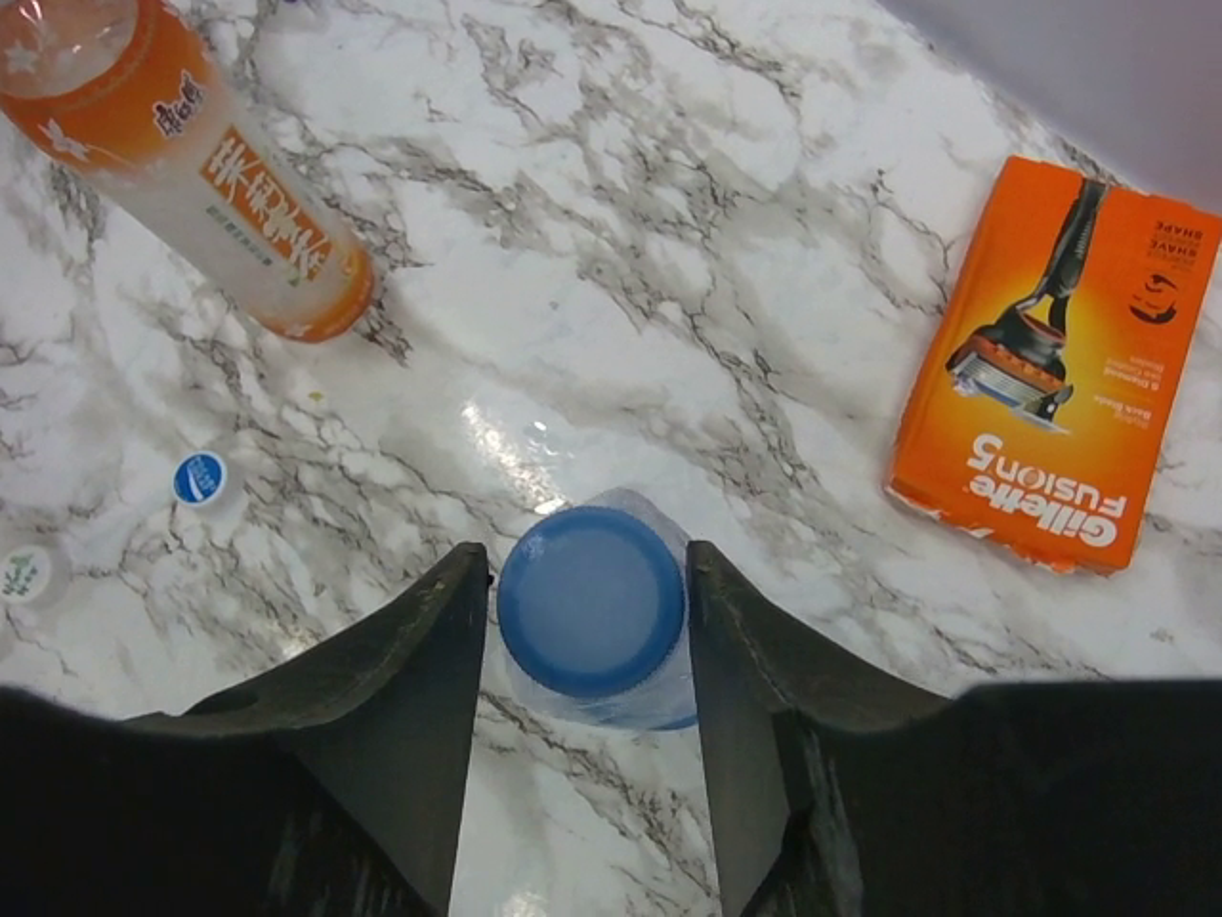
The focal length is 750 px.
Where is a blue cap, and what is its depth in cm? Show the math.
Location: (592, 583)
Edges: (590, 507), (590, 696)
Span in the image = 696 - 507 = 189 px
Actual span ≈ 3.1 cm
Depth = focal length × actual span / span in the image = 750 × 3.1 / 189 = 12.3 cm
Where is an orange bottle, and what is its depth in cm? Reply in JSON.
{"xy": [111, 85], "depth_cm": 22.5}
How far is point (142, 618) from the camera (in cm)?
36.0
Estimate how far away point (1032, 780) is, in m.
0.03
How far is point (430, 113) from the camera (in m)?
0.42
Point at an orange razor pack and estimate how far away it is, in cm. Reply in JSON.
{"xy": [1033, 425], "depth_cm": 32.1}
